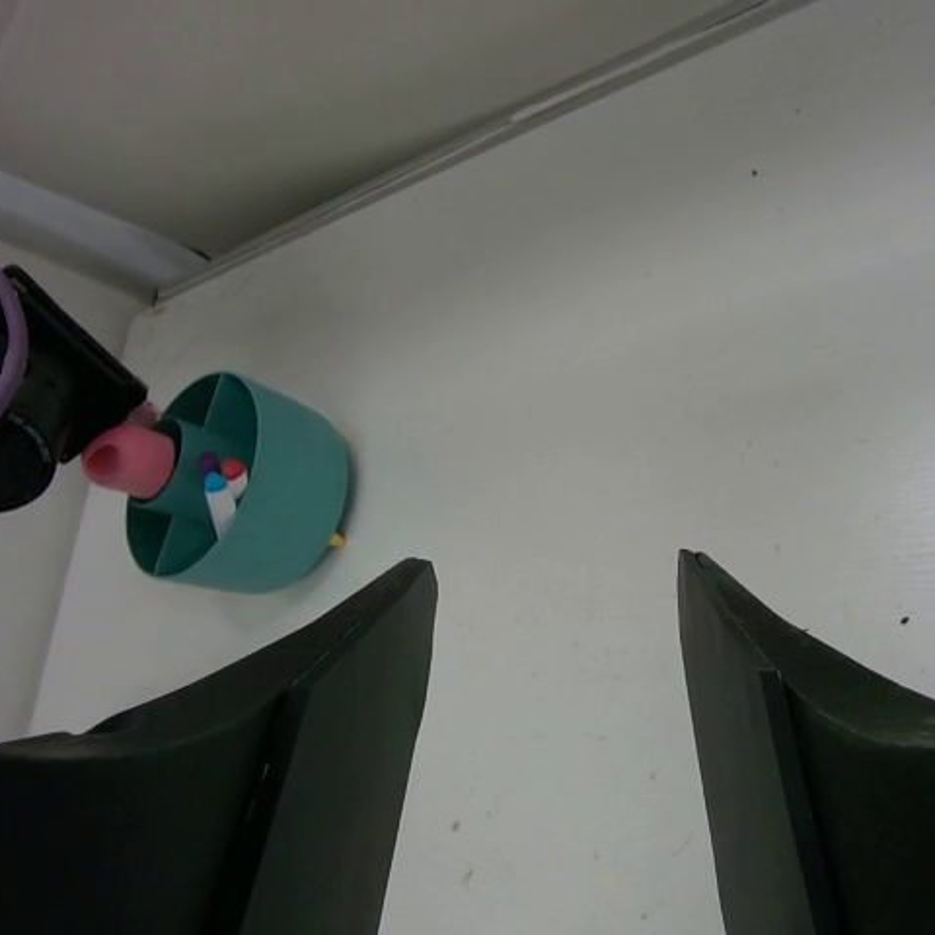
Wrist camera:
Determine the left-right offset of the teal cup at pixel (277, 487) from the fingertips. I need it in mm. 191 left
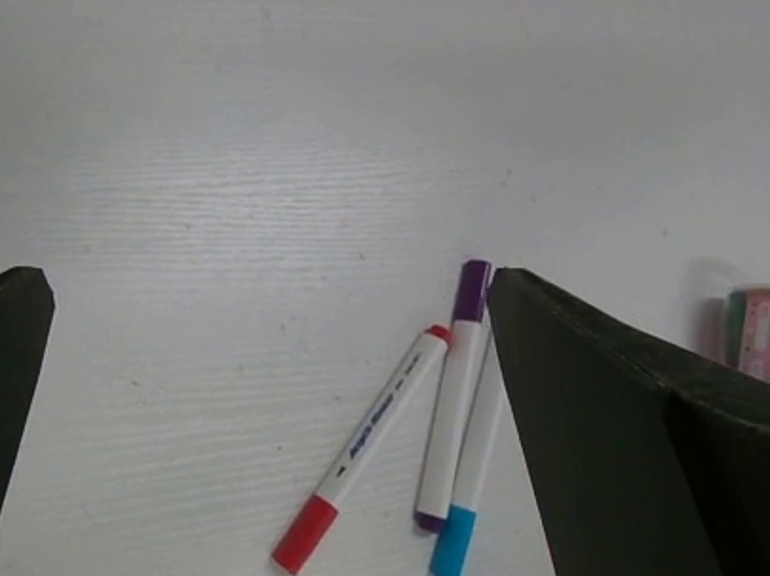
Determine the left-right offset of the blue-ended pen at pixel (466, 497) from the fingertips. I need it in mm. 81 right
